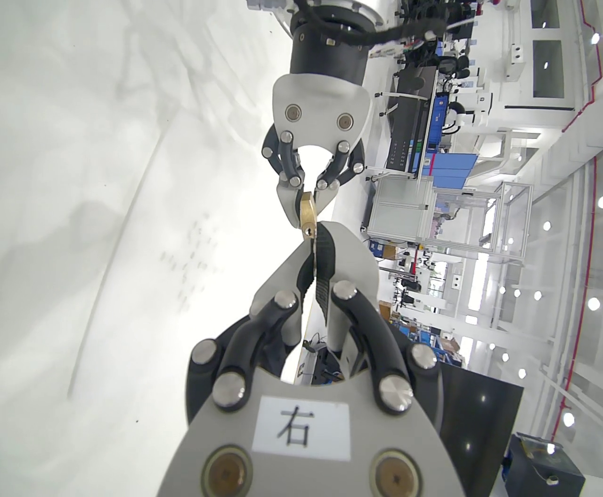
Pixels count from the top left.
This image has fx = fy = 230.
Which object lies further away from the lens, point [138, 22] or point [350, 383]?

point [138, 22]

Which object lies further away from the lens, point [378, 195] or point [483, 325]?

point [483, 325]

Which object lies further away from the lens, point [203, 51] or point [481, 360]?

point [481, 360]

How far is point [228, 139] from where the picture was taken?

284 mm

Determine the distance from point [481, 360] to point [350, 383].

6730 mm

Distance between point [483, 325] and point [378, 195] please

3962 mm

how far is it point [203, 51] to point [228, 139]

94 mm

